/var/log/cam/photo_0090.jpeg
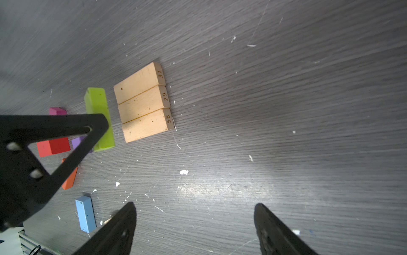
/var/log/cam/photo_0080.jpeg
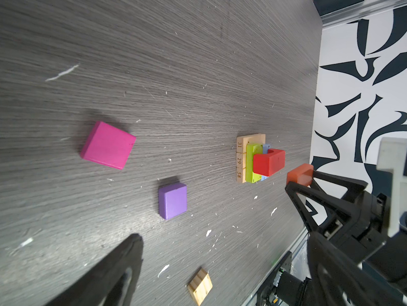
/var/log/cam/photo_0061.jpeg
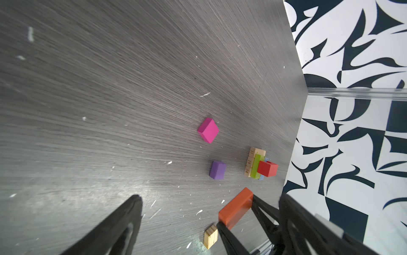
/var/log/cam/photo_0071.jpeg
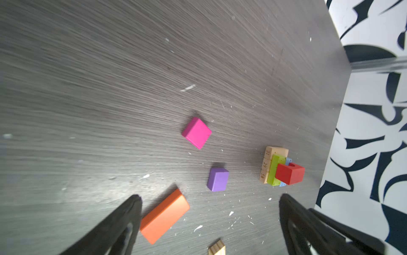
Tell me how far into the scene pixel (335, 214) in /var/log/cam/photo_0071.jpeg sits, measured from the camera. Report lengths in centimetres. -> 58.1
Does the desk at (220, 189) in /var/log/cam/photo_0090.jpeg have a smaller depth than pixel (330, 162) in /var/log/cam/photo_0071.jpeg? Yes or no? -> yes
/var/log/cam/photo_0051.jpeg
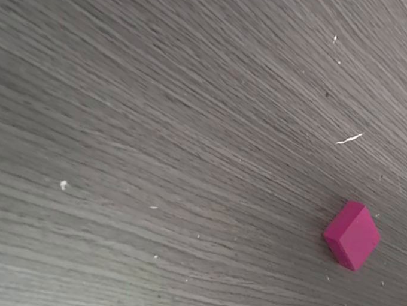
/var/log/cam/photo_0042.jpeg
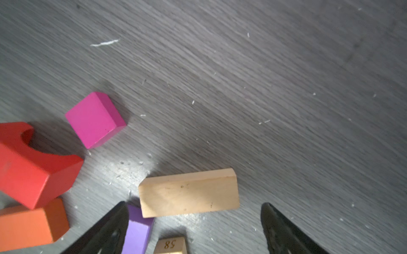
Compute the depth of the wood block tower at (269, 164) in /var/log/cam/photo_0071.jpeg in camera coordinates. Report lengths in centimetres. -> 30.6
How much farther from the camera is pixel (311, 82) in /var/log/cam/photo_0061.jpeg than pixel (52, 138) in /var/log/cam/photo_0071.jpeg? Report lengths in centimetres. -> 61.4
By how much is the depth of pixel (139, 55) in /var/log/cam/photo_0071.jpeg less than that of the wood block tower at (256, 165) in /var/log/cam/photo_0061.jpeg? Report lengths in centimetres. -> 22.5
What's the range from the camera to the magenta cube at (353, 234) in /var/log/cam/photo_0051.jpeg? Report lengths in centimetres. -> 23.0
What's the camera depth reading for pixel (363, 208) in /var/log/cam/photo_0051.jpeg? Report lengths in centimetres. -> 23.2
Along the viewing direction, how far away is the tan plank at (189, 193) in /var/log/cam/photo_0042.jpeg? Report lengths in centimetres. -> 10.7
